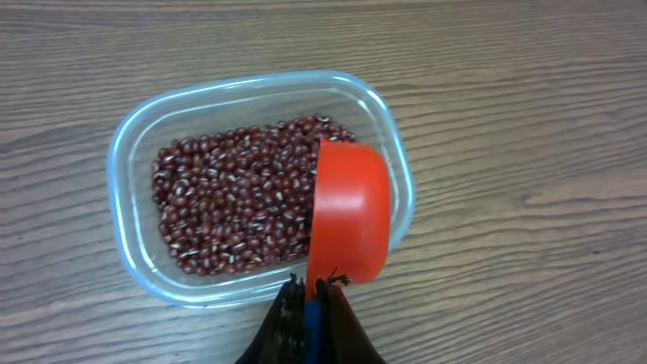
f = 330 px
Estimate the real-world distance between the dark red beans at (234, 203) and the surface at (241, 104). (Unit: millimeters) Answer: About 59mm apart.
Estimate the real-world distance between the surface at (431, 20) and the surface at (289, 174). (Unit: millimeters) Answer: About 223mm apart.
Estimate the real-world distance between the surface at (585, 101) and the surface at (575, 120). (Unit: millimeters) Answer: About 28mm apart.
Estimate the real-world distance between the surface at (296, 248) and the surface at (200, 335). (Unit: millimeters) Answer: About 90mm apart.
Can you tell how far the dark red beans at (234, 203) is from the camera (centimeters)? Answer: 19.7cm from the camera.
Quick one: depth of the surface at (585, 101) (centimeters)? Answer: Approximately 32.4cm.
